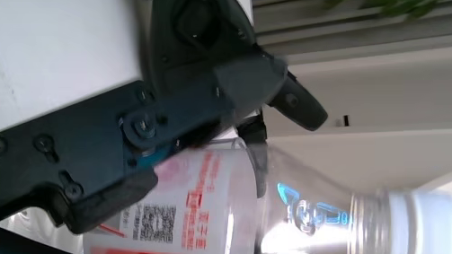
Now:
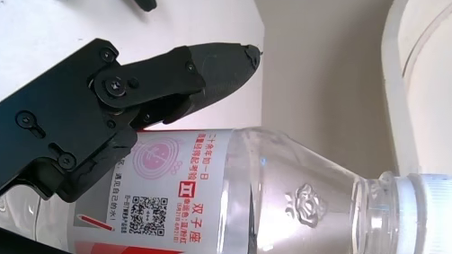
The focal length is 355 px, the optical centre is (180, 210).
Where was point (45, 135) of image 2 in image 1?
on the gripper
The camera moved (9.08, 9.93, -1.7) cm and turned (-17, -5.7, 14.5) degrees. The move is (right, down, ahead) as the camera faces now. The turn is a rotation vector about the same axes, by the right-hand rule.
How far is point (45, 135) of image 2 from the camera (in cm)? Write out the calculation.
Match in image 1: it moves with the camera, so can't triangulate
Depth by eye ≈ 7.4 cm
